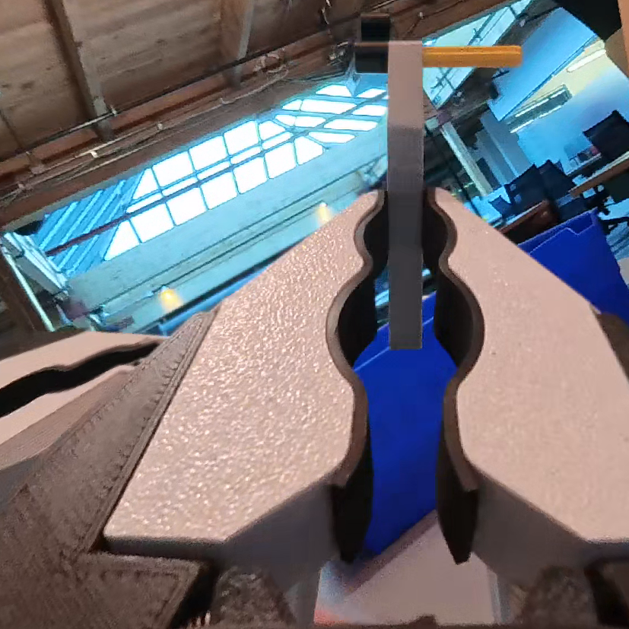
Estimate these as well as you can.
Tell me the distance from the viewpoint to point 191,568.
2.6 inches
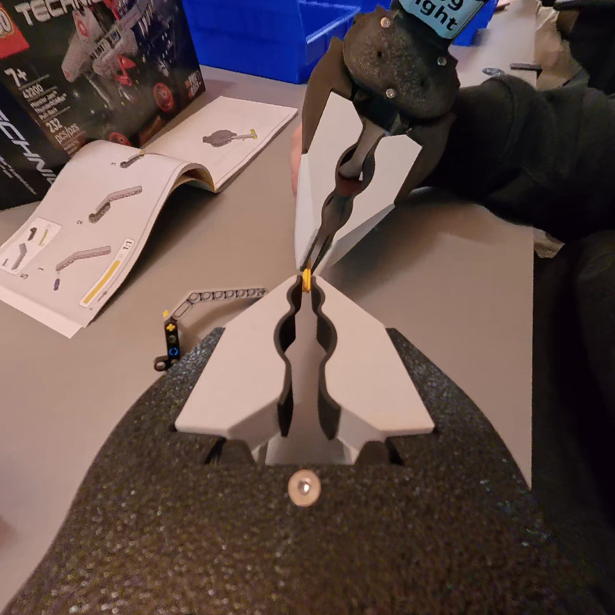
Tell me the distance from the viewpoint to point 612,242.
7.9 inches
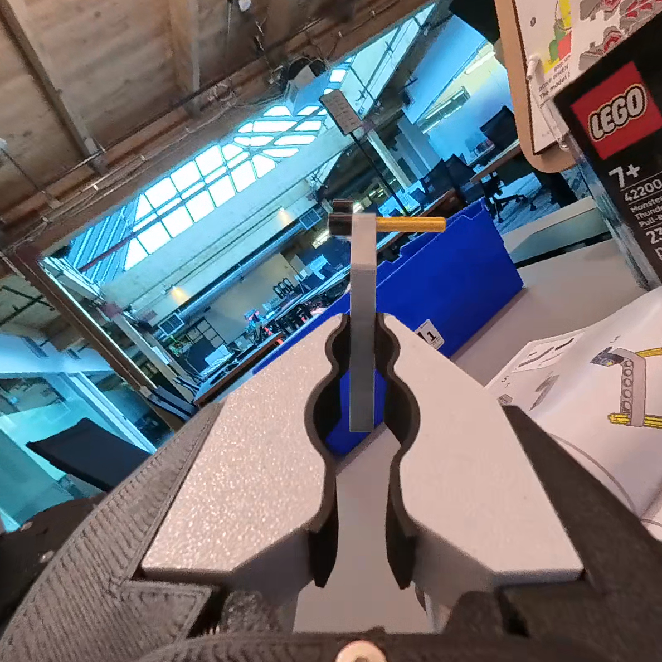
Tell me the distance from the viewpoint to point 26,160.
176.7 inches
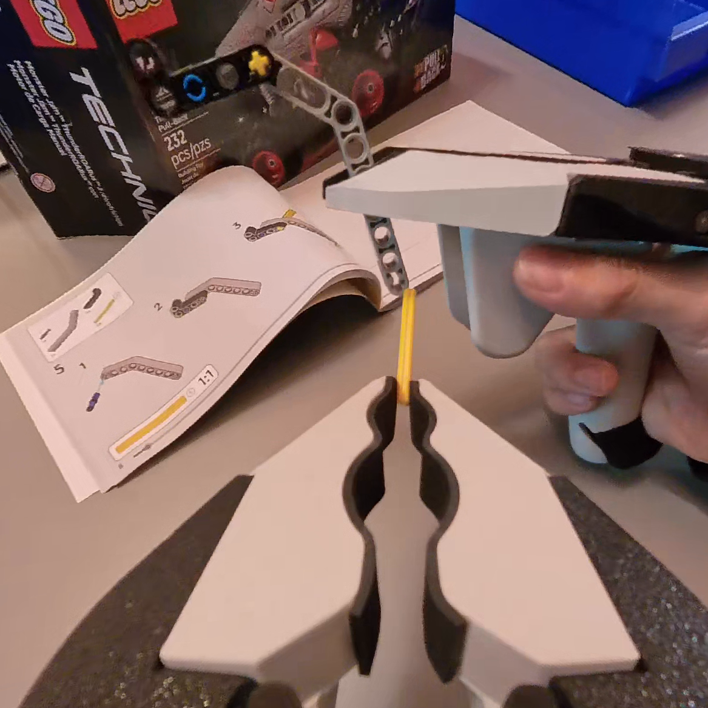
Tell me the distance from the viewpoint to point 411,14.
15.0 inches
